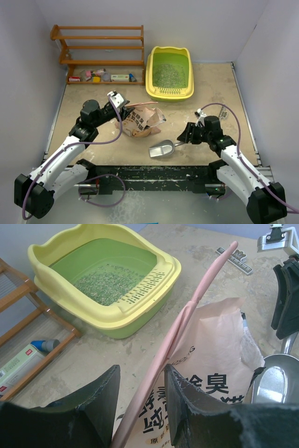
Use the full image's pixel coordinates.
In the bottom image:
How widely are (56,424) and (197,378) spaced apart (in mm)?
158

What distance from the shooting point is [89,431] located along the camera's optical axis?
67 mm

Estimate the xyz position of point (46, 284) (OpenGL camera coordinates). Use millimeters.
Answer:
(-256, 128, -436)

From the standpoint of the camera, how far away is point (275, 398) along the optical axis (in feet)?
1.099

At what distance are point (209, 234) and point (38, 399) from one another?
0.742m

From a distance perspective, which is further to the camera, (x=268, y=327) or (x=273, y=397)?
(x=268, y=327)

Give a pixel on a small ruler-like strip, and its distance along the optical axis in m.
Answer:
(238, 259), 0.551 m

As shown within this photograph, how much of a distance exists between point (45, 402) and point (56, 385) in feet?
0.133

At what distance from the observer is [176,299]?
0.504m

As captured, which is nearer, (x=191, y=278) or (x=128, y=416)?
(x=128, y=416)

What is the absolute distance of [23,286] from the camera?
352 mm

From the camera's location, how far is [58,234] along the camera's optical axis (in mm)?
486

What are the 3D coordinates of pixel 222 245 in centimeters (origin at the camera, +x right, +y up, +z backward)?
(24.1, 31.5, -61.6)

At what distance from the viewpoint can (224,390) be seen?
185 millimetres

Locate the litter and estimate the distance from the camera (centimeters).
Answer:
(105, 280), 57.0 centimeters

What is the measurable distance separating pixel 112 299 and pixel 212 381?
1.343 feet

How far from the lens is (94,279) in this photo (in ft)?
1.923

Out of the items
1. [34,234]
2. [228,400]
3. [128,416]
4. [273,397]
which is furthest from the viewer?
[34,234]

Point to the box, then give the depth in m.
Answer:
(107, 315), 0.362 m

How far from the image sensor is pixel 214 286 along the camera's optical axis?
0.514 m
